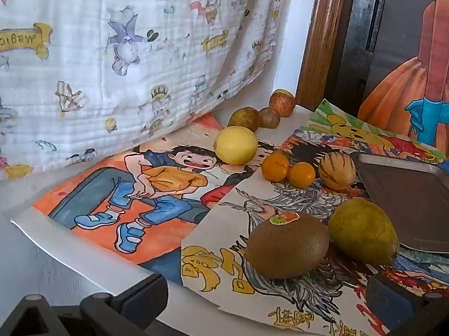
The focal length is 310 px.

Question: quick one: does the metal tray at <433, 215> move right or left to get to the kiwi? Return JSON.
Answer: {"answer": "left"}

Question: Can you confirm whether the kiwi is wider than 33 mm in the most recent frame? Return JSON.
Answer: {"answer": true}

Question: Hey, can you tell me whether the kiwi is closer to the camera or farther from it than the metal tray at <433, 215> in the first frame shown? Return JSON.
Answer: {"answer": "closer"}

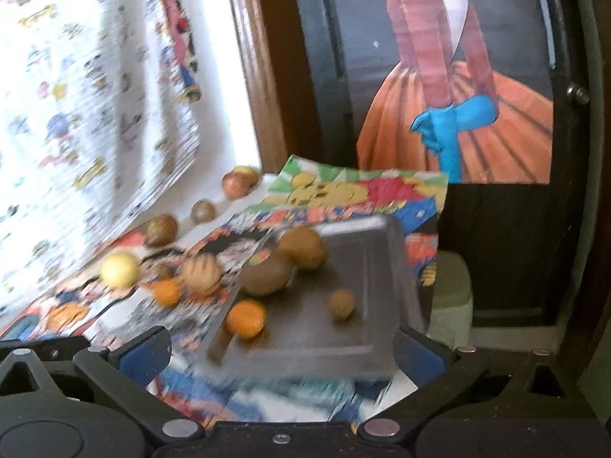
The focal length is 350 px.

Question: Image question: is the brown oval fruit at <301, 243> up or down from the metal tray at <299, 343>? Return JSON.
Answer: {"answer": "up"}

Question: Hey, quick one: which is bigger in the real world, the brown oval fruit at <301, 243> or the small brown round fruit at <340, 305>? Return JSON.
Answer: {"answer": "brown oval fruit"}

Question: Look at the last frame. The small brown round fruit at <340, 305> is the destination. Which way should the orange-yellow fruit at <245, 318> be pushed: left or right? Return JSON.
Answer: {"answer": "right"}

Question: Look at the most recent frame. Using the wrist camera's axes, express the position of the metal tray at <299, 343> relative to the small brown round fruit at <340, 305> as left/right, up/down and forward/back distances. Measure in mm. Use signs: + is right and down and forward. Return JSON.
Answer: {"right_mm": -40, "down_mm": 33, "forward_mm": -11}

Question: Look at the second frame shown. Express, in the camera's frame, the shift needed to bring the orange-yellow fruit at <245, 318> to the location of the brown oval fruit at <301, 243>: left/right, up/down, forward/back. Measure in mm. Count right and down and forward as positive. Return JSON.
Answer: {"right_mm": 58, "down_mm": -72, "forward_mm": 77}

